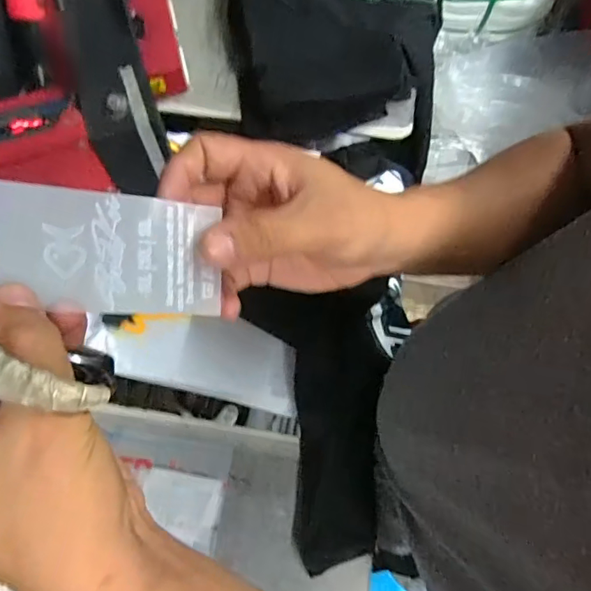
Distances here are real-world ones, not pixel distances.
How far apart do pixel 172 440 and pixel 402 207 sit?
1.591 ft

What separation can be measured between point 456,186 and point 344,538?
18.19 inches

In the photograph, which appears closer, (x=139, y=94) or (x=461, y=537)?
(x=461, y=537)

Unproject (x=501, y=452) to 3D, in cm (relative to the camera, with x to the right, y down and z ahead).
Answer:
(11.6, 8.8, 27.2)

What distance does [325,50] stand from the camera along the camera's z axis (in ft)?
2.716

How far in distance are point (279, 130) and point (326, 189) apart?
0.611 metres

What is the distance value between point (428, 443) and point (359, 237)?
192 millimetres

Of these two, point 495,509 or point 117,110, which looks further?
point 117,110

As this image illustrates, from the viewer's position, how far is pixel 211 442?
0.631 m

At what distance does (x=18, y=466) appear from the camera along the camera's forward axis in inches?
6.23

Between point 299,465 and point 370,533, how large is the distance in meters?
0.120

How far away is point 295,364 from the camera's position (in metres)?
0.657

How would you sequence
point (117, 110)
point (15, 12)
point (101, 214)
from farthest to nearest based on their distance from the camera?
point (15, 12) > point (117, 110) > point (101, 214)

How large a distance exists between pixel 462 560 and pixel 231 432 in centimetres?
37.7

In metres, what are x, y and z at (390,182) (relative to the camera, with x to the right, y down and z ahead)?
(0.139, -0.167, 0.714)

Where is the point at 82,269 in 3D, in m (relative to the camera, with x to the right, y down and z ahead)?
(-0.092, -0.011, 0.202)

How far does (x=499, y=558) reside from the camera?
0.887ft

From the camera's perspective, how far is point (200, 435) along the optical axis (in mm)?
634

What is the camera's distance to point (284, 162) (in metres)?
0.251

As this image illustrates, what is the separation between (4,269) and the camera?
0.191m

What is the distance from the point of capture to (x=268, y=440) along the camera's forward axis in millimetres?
633

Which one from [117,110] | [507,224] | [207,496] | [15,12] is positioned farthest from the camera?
[15,12]

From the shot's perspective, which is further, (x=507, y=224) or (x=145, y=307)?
(x=507, y=224)
